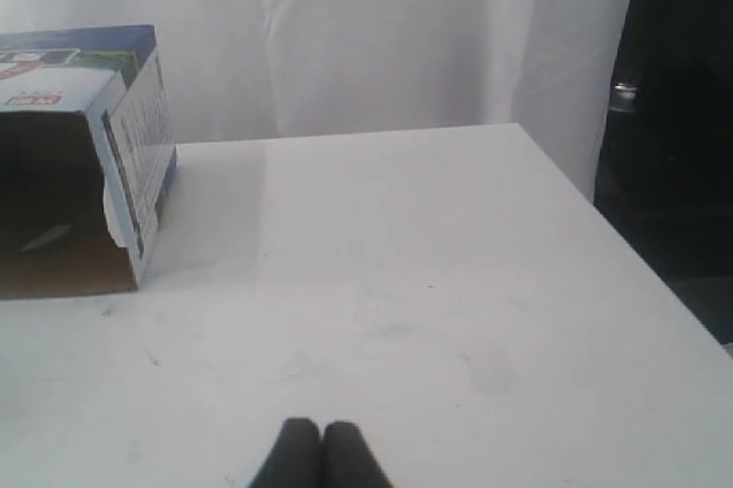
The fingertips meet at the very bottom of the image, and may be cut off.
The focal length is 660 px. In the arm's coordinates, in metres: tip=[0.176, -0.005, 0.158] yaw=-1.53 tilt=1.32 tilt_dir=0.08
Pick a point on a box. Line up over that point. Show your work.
Box: at (128, 128)
Going straight down, the gripper lands: below the picture
Offset right in the picture ≈ -0.143 m
Offset up in the picture ≈ 0.374 m
Picture right, in the arm's axes = (cos(yaw), sin(yaw)) = (cos(-1.53), sin(-1.53)) = (0.041, -0.999)
Picture up, in the arm's axes = (-sin(yaw), cos(yaw)) = (0.999, 0.041)
Move = offset right × picture right + offset up × picture up = -0.143 × (0.041, -0.999) + 0.374 × (0.999, 0.041) = (0.368, 0.158) m
Target = tip + move = (0.176, -0.005) + (0.368, 0.158) = (0.544, 0.153) m
Distance to move = √(0.368² + 0.158²) = 0.400 m
Lined up to begin with (within 0.02 m)? 0.400 ≥ 0.02, so no
